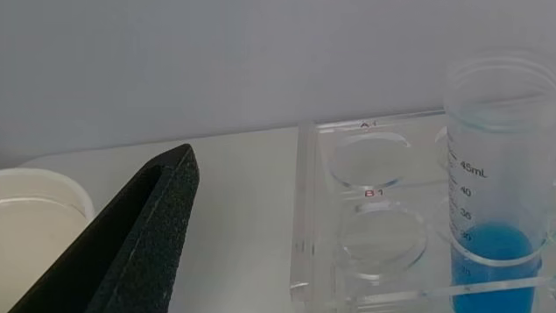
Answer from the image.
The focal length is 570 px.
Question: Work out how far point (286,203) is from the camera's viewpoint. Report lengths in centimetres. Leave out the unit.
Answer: 31

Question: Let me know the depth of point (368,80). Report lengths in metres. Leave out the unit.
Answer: 0.32

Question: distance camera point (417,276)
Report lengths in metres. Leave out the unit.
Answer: 0.24

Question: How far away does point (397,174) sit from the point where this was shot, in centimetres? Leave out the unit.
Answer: 29

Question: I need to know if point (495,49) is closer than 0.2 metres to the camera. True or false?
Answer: False

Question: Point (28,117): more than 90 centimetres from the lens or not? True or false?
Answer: False

